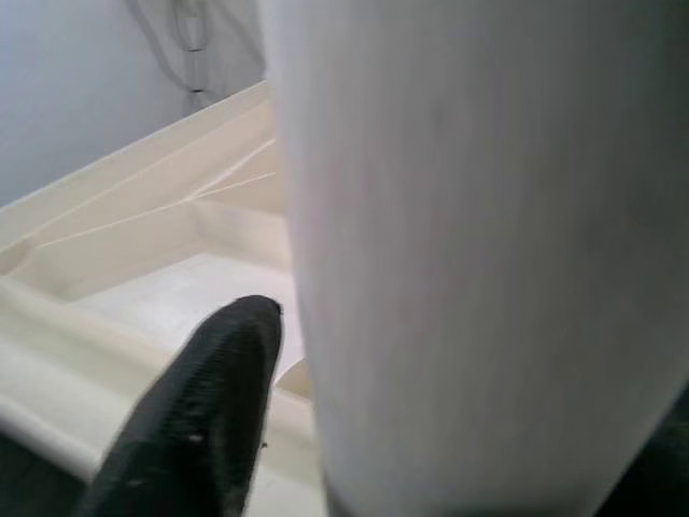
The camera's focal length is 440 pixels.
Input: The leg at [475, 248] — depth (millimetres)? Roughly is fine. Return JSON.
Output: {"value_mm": 51}
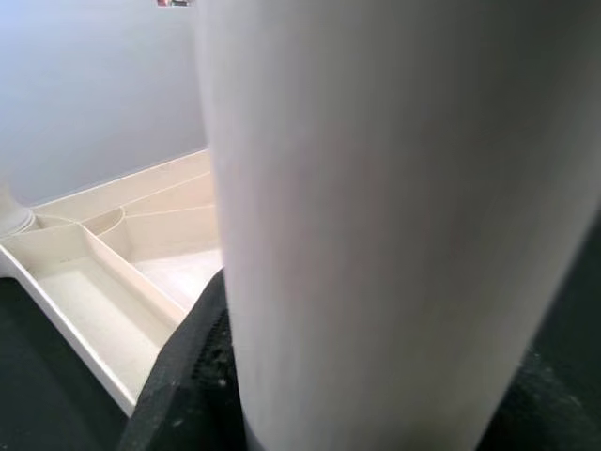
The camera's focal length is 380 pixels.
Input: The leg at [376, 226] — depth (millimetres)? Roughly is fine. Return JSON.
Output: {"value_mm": 49}
